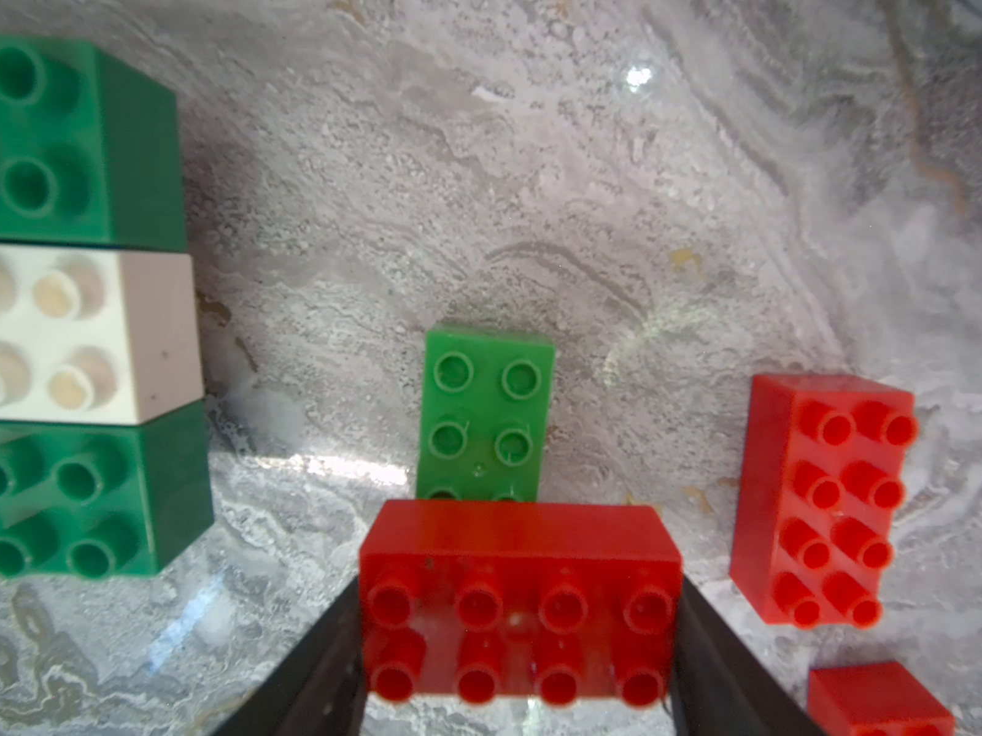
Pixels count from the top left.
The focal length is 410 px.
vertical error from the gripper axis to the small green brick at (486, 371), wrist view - Up 0.041 meters
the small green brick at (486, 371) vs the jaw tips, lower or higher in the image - Higher
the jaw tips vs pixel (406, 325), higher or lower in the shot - Lower
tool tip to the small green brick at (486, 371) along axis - 0.026 meters
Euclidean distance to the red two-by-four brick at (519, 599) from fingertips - 0.019 meters
